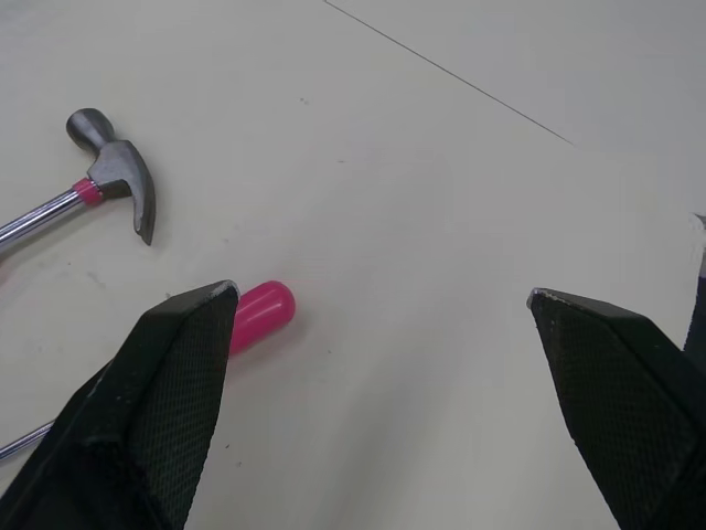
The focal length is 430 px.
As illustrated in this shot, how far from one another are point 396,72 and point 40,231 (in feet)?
0.701

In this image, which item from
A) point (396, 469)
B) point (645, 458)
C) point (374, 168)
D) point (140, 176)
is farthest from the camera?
point (374, 168)

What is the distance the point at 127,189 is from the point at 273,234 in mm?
71

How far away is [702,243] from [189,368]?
30.8 centimetres

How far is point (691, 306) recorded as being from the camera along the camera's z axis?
0.240 m

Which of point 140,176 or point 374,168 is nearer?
point 140,176

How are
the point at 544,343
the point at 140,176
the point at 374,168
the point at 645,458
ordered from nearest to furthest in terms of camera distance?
the point at 645,458, the point at 544,343, the point at 140,176, the point at 374,168

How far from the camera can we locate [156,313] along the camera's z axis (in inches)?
2.88

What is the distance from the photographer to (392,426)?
18.0cm

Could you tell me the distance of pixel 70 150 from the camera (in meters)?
0.212

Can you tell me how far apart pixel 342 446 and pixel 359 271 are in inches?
3.14

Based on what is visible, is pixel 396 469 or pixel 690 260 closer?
pixel 396 469

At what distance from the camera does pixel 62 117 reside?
0.217m

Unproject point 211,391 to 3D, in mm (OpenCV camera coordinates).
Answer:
(-27, 24, 83)

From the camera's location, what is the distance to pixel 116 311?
0.615 ft

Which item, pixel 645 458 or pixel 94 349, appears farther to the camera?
pixel 94 349

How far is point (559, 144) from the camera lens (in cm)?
27.0

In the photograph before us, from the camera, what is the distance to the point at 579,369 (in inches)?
3.16

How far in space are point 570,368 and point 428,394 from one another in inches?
4.27

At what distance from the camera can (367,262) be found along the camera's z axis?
21.3 centimetres

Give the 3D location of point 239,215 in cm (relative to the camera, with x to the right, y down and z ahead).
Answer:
(-5.5, -2.5, 21.3)

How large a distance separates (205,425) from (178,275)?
13.2 cm

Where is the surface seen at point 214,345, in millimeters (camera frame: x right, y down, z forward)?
(-27, 15, 85)
